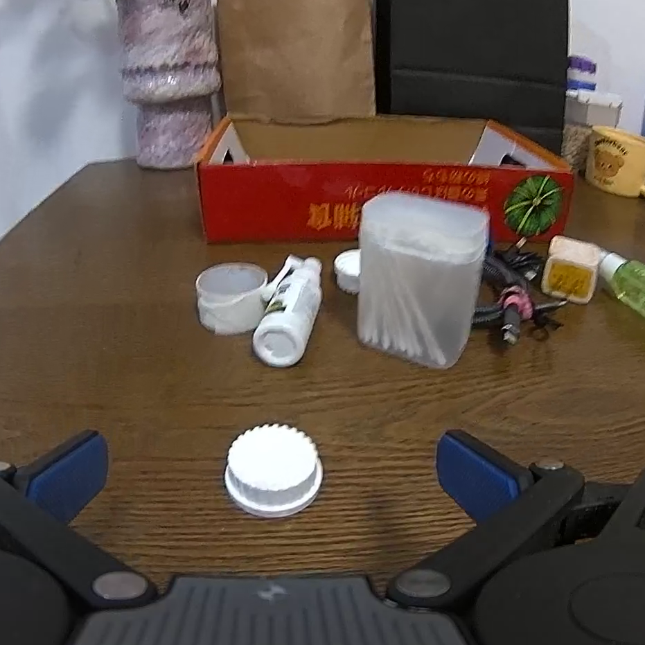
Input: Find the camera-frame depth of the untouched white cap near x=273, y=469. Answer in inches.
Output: Roughly 8.0 inches.
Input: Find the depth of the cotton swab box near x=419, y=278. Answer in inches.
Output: Roughly 10.1 inches.
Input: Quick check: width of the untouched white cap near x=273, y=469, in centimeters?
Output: Roughly 4.0 centimeters.
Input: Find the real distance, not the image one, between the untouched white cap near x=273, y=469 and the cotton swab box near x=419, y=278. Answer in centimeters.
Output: Roughly 12.3 centimeters.
